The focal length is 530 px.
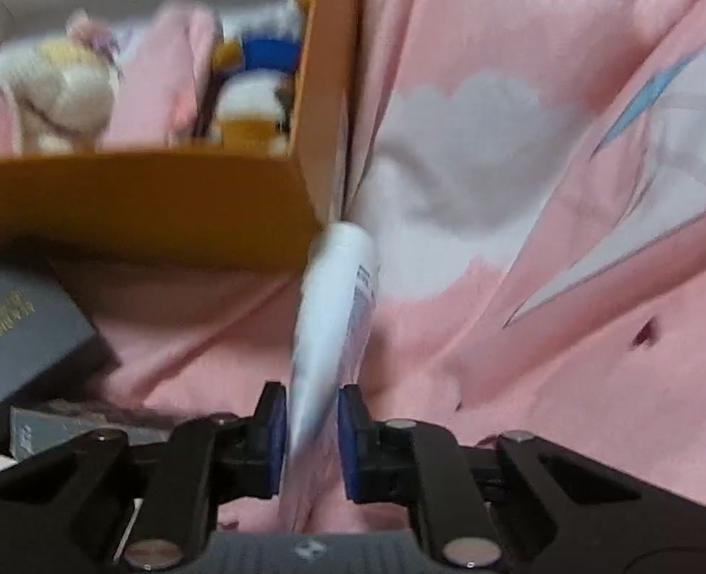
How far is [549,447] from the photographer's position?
8.7cm

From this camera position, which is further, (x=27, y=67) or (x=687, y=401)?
(x=27, y=67)

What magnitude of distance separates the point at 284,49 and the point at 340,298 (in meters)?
0.150

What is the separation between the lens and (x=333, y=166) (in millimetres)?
222

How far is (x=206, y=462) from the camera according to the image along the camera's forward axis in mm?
79

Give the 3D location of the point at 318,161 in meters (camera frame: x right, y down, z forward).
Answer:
(-0.012, -0.044, 0.188)

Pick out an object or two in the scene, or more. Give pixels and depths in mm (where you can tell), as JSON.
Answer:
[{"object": "orange box", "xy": [93, 201], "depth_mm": 195}, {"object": "white tube", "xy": [335, 317]}]

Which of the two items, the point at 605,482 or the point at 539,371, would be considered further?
the point at 539,371

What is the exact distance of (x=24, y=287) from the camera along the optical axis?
221mm

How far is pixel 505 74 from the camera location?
8.85 inches

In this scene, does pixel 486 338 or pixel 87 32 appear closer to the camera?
pixel 486 338

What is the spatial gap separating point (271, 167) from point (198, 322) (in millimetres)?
119

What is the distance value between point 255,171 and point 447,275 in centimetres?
11.5

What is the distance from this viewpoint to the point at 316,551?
0.190 ft

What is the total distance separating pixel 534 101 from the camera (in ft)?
0.722

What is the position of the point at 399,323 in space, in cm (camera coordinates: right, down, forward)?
(2.0, 1.6, 23.4)

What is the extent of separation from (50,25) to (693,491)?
468mm

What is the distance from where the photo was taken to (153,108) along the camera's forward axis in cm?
19.7
